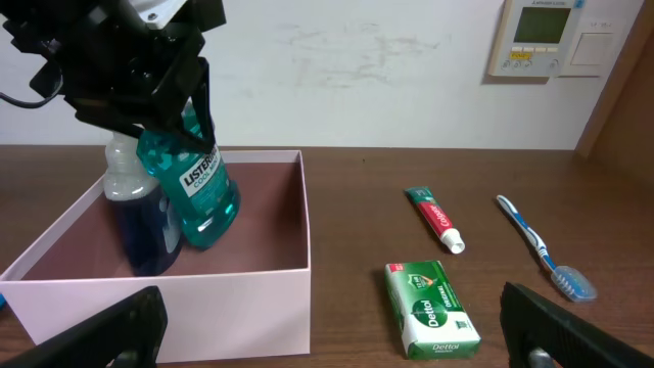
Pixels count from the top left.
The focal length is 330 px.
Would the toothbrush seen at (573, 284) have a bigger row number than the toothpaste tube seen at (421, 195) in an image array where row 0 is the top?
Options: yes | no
yes
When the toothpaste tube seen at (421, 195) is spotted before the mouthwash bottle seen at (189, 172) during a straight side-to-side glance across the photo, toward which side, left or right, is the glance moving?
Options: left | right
left
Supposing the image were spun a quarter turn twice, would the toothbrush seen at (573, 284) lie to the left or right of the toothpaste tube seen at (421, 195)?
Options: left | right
left
